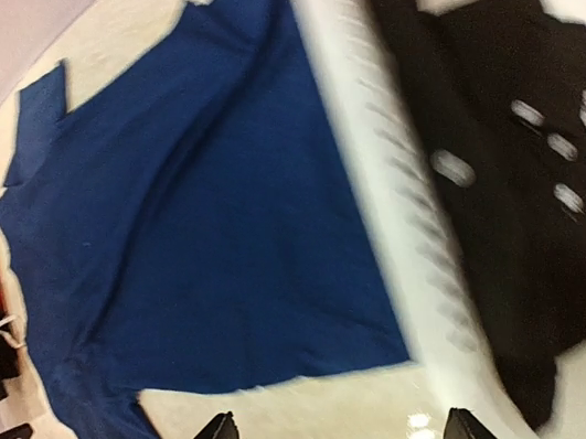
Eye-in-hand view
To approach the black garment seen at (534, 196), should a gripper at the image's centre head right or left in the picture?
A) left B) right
B) right
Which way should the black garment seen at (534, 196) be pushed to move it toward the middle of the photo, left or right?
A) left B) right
A) left
